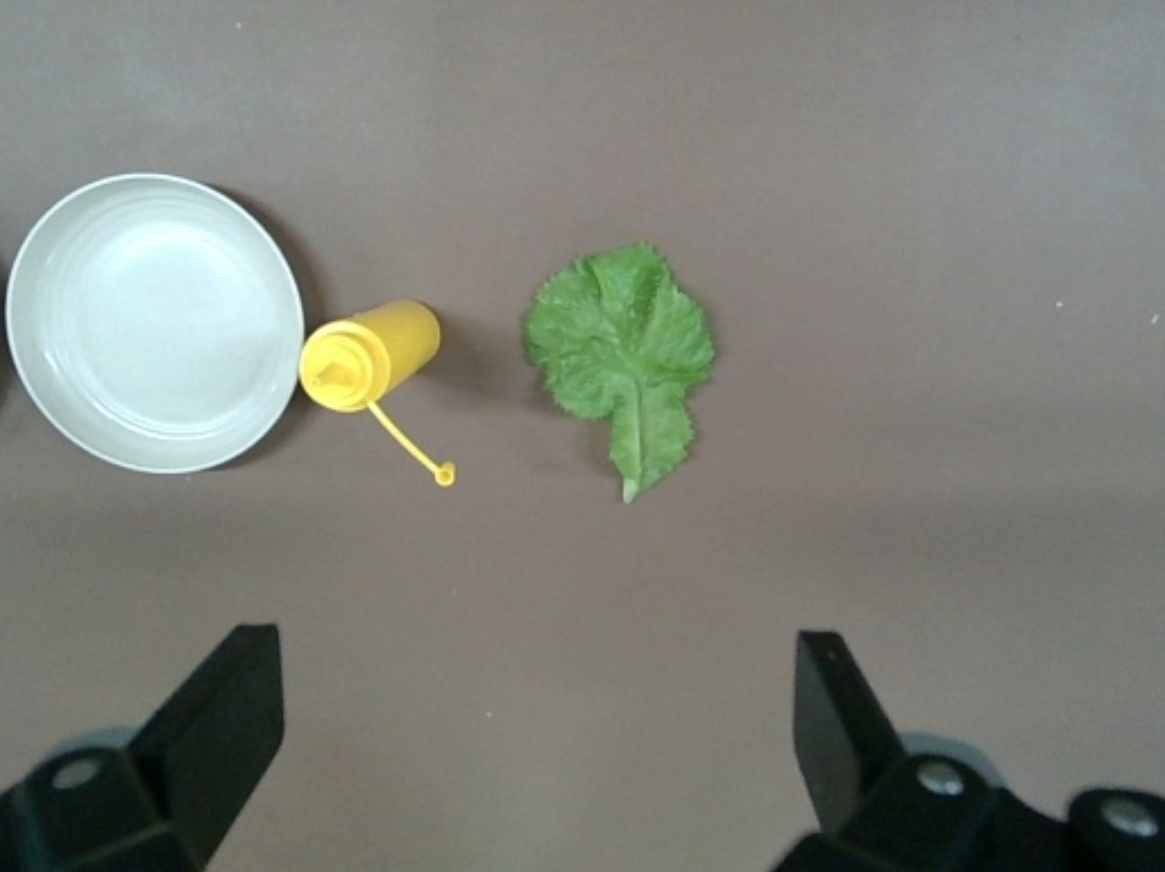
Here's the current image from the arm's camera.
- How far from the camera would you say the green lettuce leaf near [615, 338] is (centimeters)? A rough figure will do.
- 57 cm
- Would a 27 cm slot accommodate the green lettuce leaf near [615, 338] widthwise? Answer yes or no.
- yes
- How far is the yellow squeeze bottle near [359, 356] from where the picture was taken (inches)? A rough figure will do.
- 17 in
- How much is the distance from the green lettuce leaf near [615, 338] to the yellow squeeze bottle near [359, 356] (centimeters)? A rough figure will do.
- 19 cm
